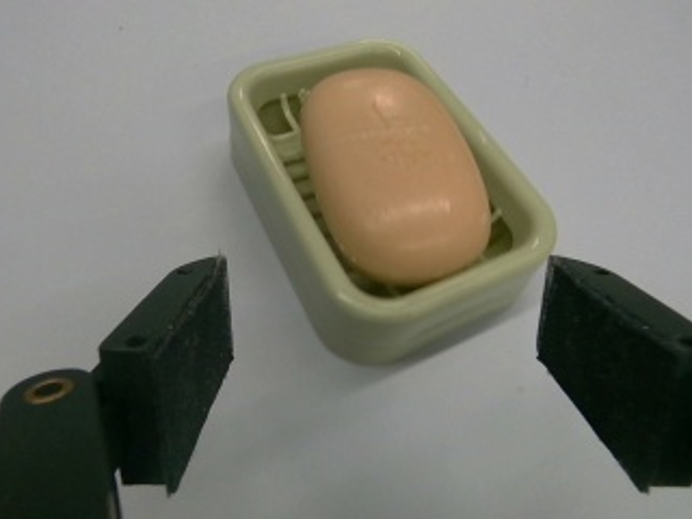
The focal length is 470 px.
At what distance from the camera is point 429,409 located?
6.13 inches

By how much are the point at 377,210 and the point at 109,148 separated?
0.418 feet

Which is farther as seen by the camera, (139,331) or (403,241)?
(403,241)

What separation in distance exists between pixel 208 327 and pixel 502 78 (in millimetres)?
224

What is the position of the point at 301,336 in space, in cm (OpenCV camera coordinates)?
(-1.6, 2.7, 16.4)

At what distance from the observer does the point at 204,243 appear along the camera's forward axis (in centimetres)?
18.0

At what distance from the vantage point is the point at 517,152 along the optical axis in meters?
0.222

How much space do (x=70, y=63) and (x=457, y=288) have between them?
21.2 centimetres

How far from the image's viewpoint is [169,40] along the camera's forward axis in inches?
9.41

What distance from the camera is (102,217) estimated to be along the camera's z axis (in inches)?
7.12

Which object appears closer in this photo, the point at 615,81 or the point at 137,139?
the point at 137,139

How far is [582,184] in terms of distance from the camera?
216mm

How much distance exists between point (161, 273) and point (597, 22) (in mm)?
291

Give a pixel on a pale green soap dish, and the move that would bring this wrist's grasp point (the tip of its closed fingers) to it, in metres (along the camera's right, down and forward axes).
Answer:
(386, 325), offset (0.005, 0.012, 0.025)

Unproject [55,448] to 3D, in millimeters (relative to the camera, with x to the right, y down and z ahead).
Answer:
(-35, 23, 55)

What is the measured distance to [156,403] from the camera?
6.8 centimetres

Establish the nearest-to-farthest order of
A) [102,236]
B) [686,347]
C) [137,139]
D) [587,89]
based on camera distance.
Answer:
[686,347] → [102,236] → [137,139] → [587,89]

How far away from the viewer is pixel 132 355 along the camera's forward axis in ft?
0.218
